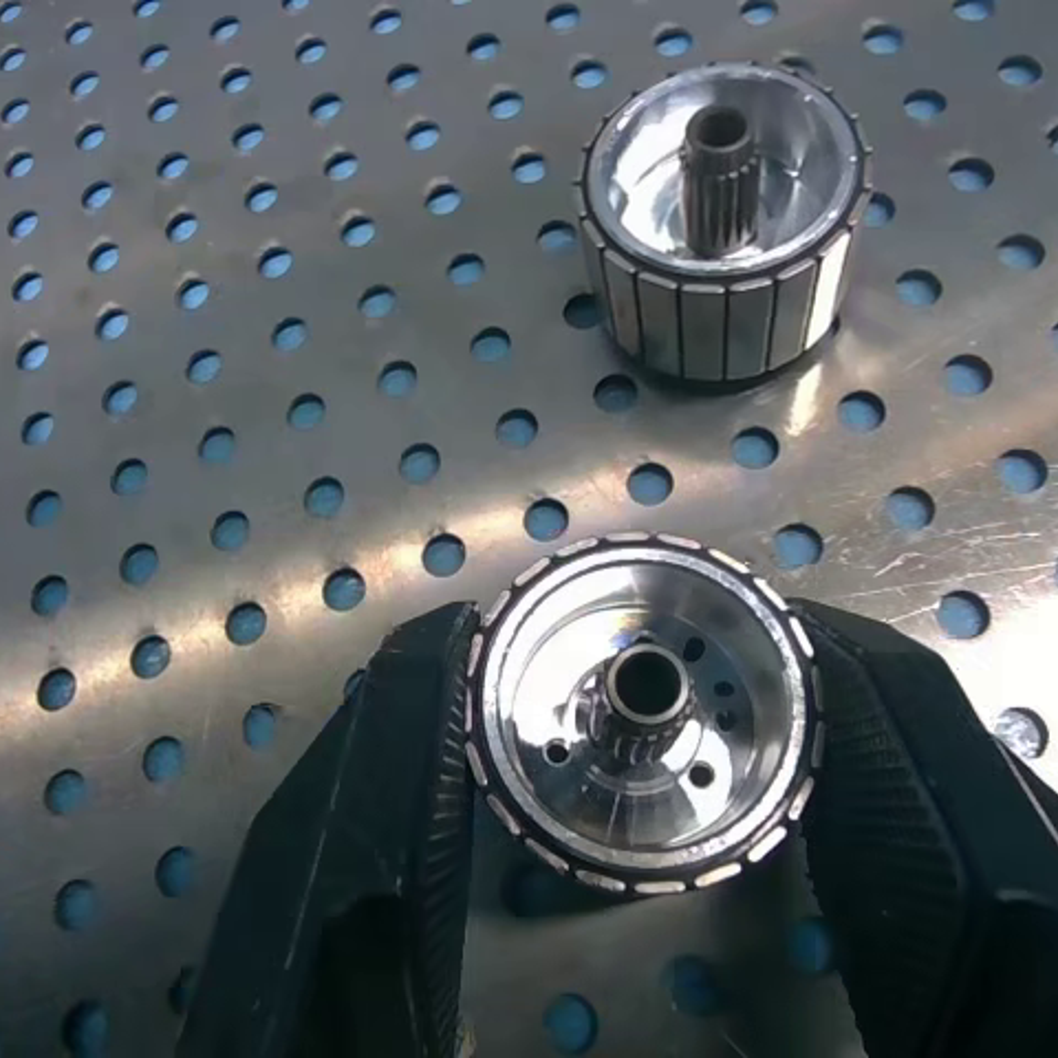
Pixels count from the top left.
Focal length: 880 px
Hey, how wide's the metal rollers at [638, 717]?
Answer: ~34 millimeters
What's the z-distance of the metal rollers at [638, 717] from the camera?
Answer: ~83 millimeters
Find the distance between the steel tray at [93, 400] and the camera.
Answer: ~150 millimeters
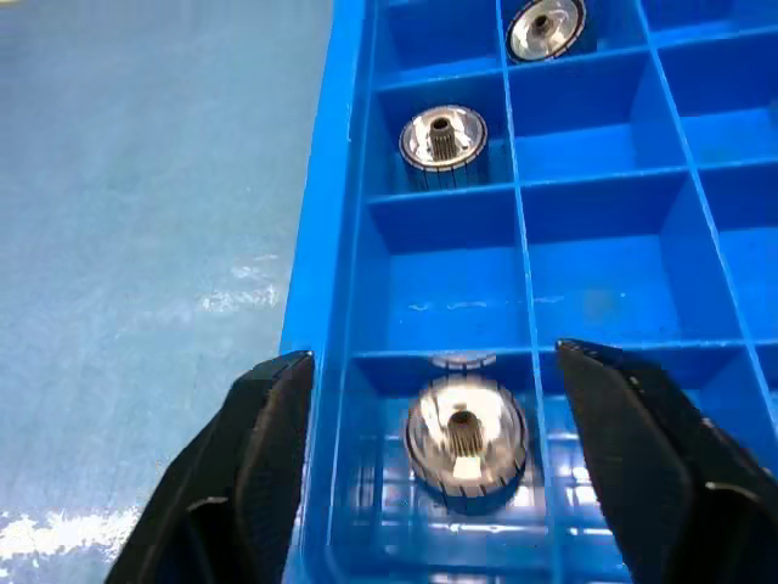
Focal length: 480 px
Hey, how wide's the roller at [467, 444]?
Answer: ~36 millimeters
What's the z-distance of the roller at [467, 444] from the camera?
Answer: ~140 millimeters
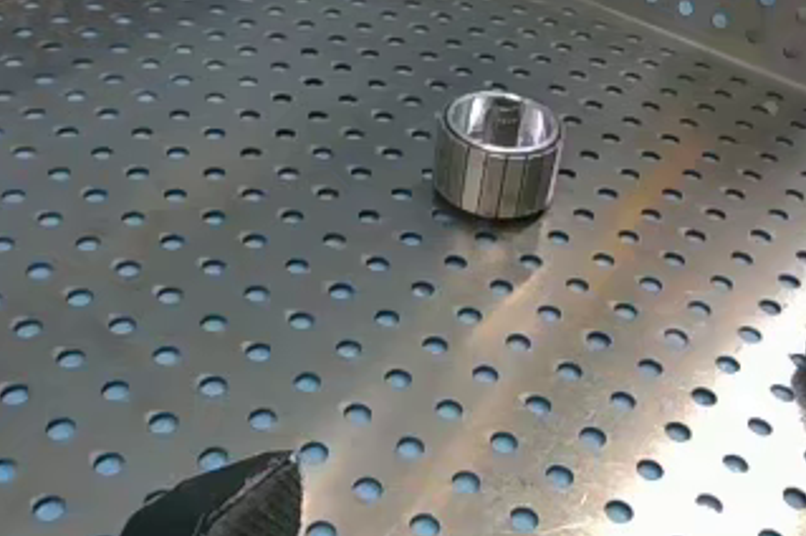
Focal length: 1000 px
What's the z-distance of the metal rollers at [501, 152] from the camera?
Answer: ~263 millimeters
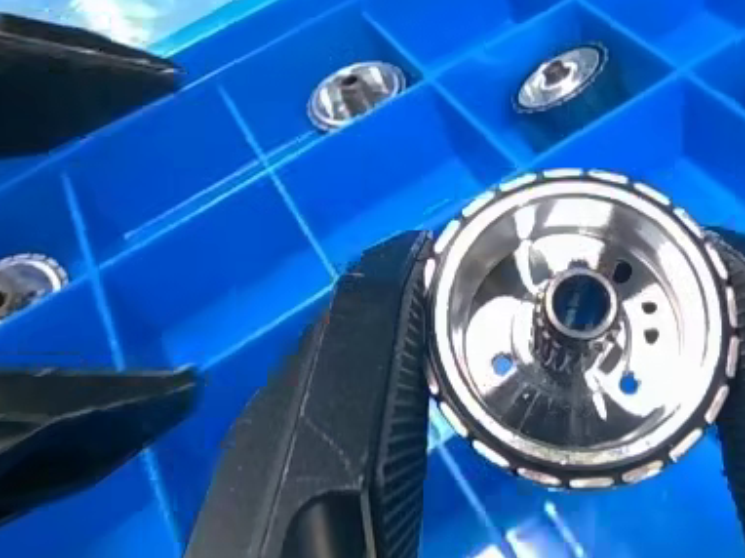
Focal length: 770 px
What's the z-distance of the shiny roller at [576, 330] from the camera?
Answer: ~89 millimeters
